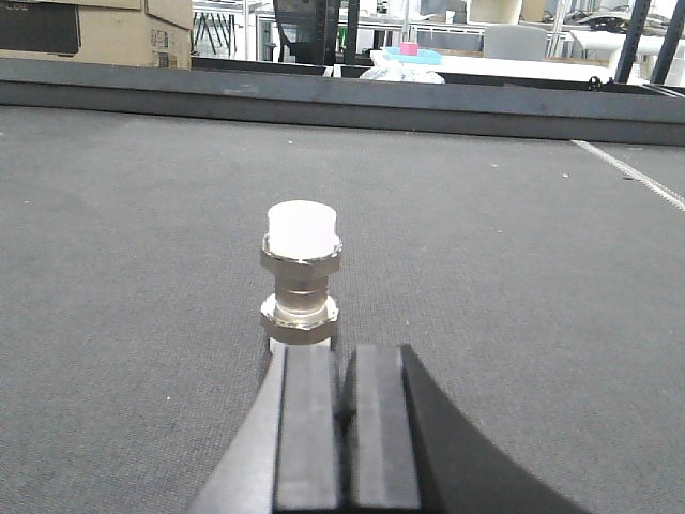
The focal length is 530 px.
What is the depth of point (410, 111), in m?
0.92
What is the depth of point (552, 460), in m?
0.28
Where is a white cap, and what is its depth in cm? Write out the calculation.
Pixel: (301, 224)
Edge pixels: (269, 229), (334, 229)
Apparent size = 334 - 269 = 65 px
Real size ≈ 3.6 cm
Depth = focal length × real size / apparent size = 530 × 3.6 / 65 = 29.4 cm
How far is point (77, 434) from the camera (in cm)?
28.2
